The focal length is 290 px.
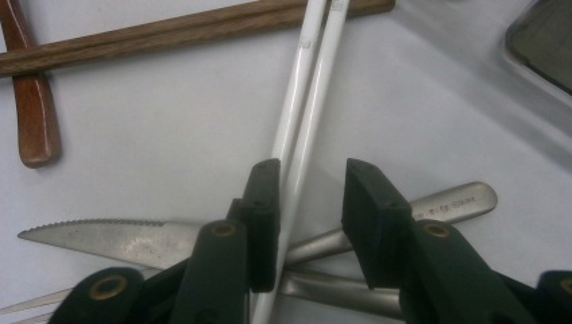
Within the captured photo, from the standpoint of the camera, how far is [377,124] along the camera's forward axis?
127 mm

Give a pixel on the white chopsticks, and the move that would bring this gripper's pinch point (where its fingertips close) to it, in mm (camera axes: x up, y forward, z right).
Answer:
[305, 115], offset (27, 19, 0)

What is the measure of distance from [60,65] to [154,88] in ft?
0.15

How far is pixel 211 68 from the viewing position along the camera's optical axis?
14.0cm

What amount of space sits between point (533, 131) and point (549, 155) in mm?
11

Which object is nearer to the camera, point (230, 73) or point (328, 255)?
point (328, 255)

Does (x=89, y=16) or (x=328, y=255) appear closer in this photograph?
(x=328, y=255)

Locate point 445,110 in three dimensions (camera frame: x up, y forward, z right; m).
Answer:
(0.022, 0.125, 0.068)

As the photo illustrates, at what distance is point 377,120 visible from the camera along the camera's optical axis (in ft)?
0.42

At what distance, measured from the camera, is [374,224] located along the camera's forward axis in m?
0.07

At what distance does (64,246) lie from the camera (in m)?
0.13

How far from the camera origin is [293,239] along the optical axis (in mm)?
122

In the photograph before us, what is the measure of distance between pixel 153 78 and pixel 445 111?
5.32 inches

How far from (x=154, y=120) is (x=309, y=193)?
8.0 centimetres

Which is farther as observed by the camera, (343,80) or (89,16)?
(89,16)

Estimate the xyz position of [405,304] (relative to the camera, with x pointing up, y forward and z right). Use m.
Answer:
(-0.034, 0.070, 0.029)

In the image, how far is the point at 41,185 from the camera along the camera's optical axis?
13.9 centimetres

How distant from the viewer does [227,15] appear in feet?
0.44
